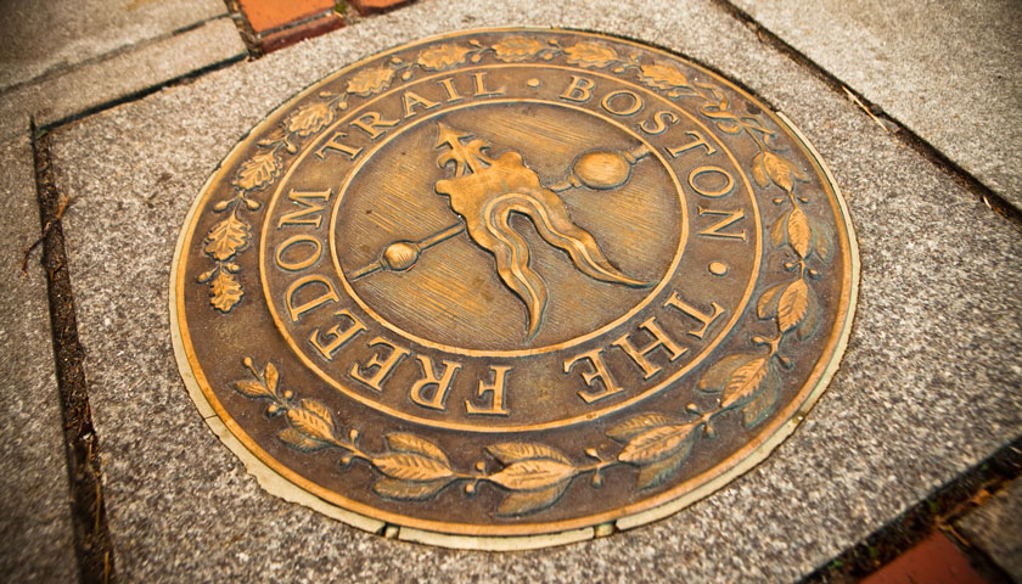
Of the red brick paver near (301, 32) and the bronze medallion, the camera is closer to the bronze medallion.
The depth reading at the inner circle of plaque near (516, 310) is 48.9 cm.
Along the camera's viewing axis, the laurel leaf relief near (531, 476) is 43.0 cm out.
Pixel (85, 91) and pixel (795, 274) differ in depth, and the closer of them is pixel (795, 274).
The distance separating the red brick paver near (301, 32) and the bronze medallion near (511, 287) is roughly 37.8 cm.
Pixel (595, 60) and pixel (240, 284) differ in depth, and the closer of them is pixel (240, 284).
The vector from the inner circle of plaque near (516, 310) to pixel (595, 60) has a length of 27.2 cm.
